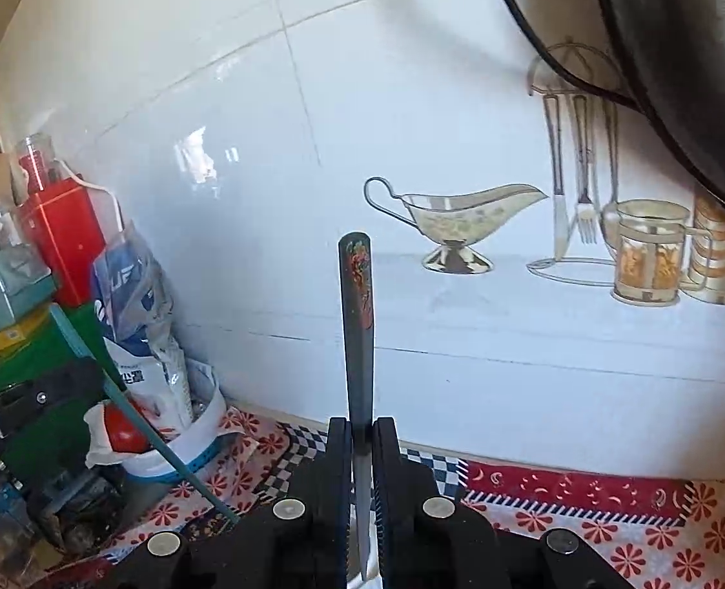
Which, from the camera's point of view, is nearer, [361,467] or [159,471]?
[361,467]

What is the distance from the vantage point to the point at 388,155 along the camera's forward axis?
279 mm

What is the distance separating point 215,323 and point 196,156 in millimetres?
218

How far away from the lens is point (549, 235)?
251mm

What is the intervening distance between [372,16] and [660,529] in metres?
0.51

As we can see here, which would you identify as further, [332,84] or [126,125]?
[126,125]

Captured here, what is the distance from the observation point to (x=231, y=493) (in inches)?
17.57

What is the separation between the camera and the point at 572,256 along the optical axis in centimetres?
24.9

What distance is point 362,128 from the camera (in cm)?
27.6

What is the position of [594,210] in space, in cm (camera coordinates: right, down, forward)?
(15.2, -5.8, 22.7)

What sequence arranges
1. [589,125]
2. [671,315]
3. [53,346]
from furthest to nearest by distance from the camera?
[53,346]
[671,315]
[589,125]

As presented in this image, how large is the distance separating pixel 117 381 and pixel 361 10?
0.57 metres

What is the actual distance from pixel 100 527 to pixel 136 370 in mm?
229

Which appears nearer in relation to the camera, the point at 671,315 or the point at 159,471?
the point at 671,315

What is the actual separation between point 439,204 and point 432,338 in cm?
12.0

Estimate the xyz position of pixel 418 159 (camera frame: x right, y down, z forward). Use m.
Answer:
(0.040, -0.096, 0.270)

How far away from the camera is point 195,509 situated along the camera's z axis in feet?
1.30

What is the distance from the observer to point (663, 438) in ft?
0.87

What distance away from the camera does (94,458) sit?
37.6 centimetres

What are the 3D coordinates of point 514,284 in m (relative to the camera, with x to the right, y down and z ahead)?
(0.113, -0.009, 0.281)

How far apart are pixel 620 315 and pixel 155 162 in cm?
47.4

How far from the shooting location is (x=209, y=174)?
0.37 m

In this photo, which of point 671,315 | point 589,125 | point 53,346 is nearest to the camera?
point 589,125
